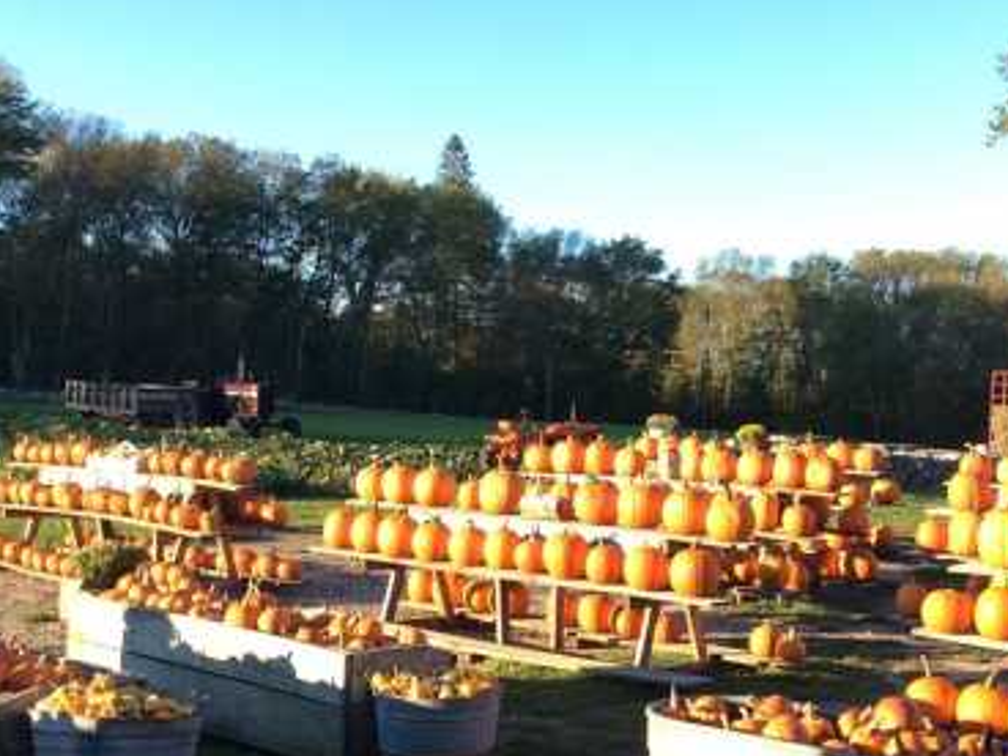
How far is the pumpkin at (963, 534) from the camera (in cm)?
996.5
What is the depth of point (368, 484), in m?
12.09
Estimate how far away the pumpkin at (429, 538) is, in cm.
1099.2
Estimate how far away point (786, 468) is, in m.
13.16
